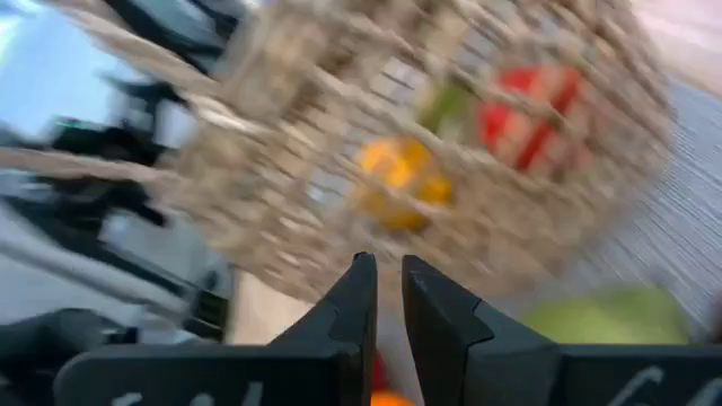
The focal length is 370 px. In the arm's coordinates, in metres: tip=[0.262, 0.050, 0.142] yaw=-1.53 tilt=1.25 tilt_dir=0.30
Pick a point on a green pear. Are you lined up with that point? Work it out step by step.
Green pear: pixel (630, 315)
Spot straight below the gripper: (553, 404)
Error right in the picture ≈ 0.052 m
Error up in the picture ≈ 0.012 m
Picture right, in the arm's axes = (cos(yaw), sin(yaw)) = (cos(-1.53), sin(-1.53)) = (0.041, -0.999)
Picture up, in the arm's axes = (-sin(yaw), cos(yaw)) = (0.999, 0.041)
Move = error right × picture right + error up × picture up = 0.052 × (0.041, -0.999) + 0.012 × (0.999, 0.041) = (0.014, -0.051) m
Goal = tip + move = (0.262, 0.050) + (0.014, -0.051) = (0.276, -0.001) m
Length of the move = √(0.014² + (-0.051)²) = 0.053 m
Lined up (within 0.02 m)? 0.053 ≥ 0.02, so no
